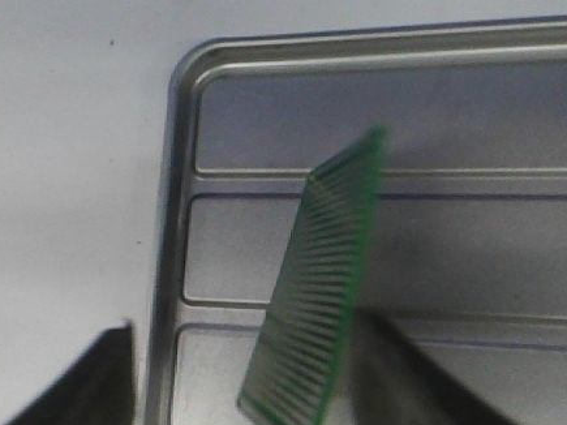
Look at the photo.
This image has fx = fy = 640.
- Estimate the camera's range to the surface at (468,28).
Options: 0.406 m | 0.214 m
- 0.214 m
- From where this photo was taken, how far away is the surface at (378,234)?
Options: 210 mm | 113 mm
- 210 mm
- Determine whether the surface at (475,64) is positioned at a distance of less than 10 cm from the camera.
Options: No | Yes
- No
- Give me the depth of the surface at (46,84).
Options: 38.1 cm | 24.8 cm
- 24.8 cm
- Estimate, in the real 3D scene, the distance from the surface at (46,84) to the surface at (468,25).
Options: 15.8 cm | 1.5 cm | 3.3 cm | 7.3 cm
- 15.8 cm
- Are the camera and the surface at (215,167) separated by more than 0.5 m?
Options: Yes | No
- No
